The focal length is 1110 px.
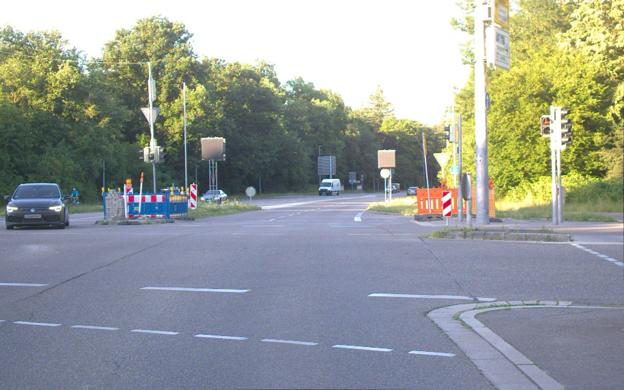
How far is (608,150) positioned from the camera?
60012 millimetres

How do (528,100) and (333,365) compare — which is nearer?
(333,365)

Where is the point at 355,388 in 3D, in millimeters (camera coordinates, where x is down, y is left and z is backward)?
(1379, -319, -7813)

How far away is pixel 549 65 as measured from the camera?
212ft

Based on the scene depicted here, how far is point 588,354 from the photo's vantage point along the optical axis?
9.12 meters

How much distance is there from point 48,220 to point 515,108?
1315 inches

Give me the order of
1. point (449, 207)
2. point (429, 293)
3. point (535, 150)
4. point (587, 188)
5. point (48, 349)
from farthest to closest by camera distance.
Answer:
point (535, 150) → point (587, 188) → point (449, 207) → point (429, 293) → point (48, 349)

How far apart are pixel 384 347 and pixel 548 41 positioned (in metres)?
70.8

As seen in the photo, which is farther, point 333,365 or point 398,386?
point 333,365

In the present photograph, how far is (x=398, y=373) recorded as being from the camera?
844 cm

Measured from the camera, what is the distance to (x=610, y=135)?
59.6m

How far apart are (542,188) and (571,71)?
8.78 m

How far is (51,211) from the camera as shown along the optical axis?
111 feet

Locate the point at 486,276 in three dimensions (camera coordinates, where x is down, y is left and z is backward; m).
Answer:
(1.19, -2.47, -15.57)

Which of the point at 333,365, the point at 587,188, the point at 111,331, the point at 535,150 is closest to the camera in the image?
the point at 333,365

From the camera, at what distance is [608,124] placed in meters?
62.5

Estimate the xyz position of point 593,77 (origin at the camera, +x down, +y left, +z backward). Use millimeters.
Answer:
(-6225, -15721, -61710)

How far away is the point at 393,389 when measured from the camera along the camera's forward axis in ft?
25.8

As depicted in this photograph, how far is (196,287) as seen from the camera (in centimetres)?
1467

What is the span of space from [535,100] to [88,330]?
52.1 meters

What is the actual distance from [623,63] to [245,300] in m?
54.2

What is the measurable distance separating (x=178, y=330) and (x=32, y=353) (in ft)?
5.54
